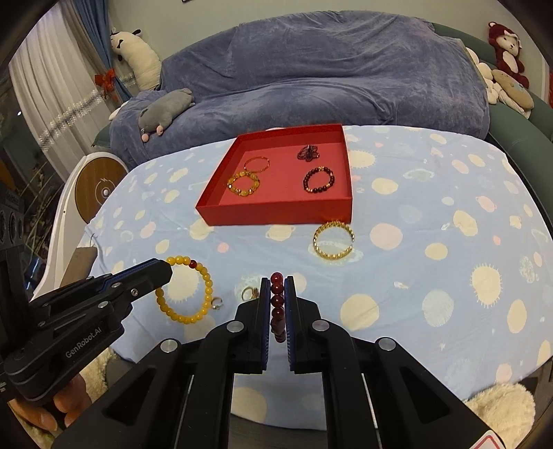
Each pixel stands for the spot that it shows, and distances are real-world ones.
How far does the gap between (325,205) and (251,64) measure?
1.279m

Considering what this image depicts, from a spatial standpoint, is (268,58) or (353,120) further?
(268,58)

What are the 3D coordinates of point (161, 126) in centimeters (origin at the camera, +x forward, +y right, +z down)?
(99.3, -66.4, -60.8)

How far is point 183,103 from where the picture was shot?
1106 mm

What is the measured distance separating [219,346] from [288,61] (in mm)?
1383

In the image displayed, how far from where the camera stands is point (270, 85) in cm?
103.9

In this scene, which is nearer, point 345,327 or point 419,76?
point 345,327

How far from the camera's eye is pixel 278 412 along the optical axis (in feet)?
0.553

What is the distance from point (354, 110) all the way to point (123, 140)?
4.382ft

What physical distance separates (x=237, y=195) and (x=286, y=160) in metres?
0.129

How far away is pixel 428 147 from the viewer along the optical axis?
37.0 centimetres

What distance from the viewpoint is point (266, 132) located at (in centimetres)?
44.8

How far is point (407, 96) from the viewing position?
68.7 centimetres

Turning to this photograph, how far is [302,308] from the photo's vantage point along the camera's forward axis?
0.292 feet

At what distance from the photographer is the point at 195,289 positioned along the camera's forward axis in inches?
11.40

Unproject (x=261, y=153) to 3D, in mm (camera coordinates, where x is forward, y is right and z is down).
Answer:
(475, -37, -185)

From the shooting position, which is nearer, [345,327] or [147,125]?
[345,327]
